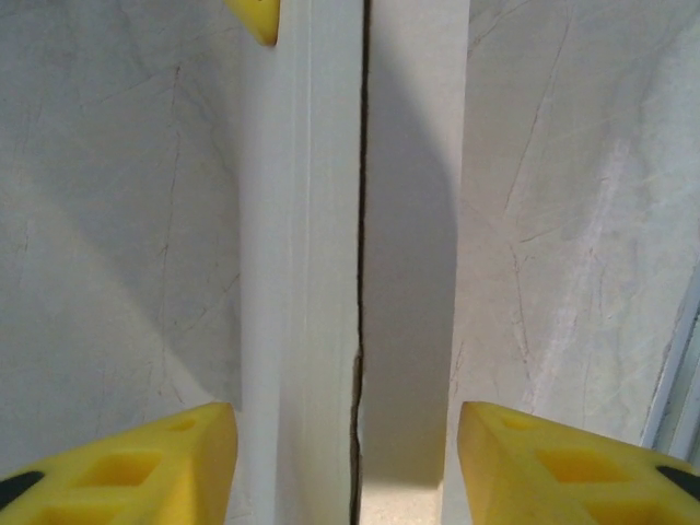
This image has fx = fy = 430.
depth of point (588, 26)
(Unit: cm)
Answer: 21.1 cm
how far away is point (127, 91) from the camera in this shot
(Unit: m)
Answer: 0.231 m
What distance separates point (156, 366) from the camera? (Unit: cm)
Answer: 22.4 cm
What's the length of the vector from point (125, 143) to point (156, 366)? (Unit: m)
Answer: 0.121 m
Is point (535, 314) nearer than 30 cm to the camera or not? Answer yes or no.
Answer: Yes
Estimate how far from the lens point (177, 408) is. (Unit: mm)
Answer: 222 mm
